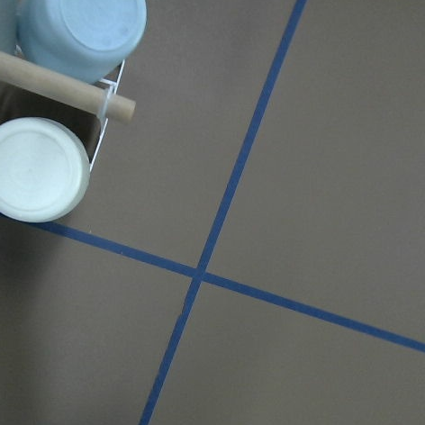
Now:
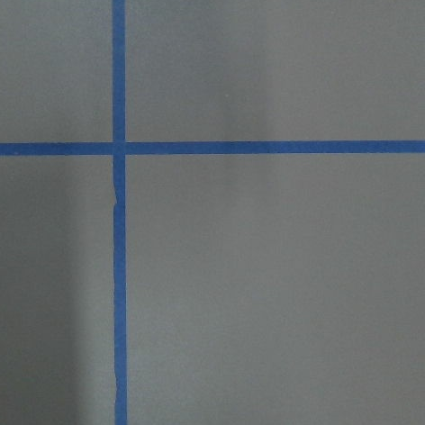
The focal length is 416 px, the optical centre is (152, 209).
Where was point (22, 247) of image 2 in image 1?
[100, 324]
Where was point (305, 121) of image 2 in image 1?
[333, 298]
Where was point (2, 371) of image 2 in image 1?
[49, 412]
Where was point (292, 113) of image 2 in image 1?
[326, 289]
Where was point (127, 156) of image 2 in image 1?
[202, 282]
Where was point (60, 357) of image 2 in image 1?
[98, 413]
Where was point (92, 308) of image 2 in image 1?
[135, 384]
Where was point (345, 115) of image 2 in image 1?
[359, 303]
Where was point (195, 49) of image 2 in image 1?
[280, 221]
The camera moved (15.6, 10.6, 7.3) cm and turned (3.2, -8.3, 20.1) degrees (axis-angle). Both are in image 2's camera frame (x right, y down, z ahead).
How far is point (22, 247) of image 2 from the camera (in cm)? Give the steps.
In image 1: (100, 324)
Lens distortion: small
With the camera's turn undone = (100, 324) rotated by (-3.2, 8.3, -20.1) degrees = (206, 350)
Parallax in x = 206 - 22 = 184 px
Pixels from centre = 206 - 152 = 54 px
Depth = (focal length * move right - pixels from centre * move ahead) / parallax = (416 * 15.6 - 54 * 7.3) / 184 = (6489.6 - 394.2) / 184 = 6095.4 / 184 = 33.1 cm
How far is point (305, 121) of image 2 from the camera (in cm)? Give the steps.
In image 1: (333, 298)
Lens distortion: small
With the camera's turn undone = (333, 298) rotated by (-3.2, 8.3, -20.1) degrees = (438, 245)
Parallax in x = 438 - 305 = 133 px
Pixels from centre = 438 - 152 = 286 px
Depth = (focal length * move right - pixels from centre * move ahead) / parallax = (416 * 15.6 - 286 * 7.3) / 133 = (6489.6 - 2087.8) / 133 = 4401.8 / 133 = 33.1 cm
